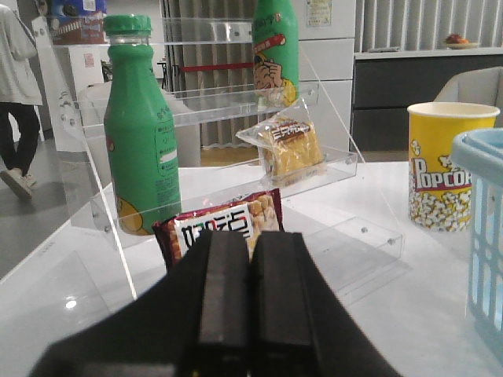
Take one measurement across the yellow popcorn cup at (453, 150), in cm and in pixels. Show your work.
Real size ~ 20.0 cm
Edges: (453, 102), (453, 231)
Apparent size = 231 - 102 = 129 px
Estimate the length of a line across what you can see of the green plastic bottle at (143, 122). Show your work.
Real size ~ 6.2 cm
Edges: (104, 128), (172, 119)
Apparent size = sqrt((172 - 104)**2 + (128 - 119)**2) = 69 px
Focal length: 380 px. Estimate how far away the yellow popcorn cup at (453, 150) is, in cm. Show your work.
Distance from the camera = focal length * real size / apparent size = 380 * 20.0 / 129 = 58.9 cm
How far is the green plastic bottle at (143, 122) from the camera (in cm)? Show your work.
Distance from the camera = focal length * real size / apparent size = 380 * 6.2 / 69 = 34.1 cm
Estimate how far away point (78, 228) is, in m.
0.632
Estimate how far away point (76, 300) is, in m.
0.452
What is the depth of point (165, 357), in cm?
6.2
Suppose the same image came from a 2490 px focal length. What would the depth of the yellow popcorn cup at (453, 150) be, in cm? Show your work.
Distance from the camera = focal length * real size / apparent size = 2490 * 20.0 / 129 = 386.0 cm
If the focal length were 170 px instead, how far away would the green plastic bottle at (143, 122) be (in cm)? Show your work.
Distance from the camera = focal length * real size / apparent size = 170 * 6.2 / 69 = 15.3 cm
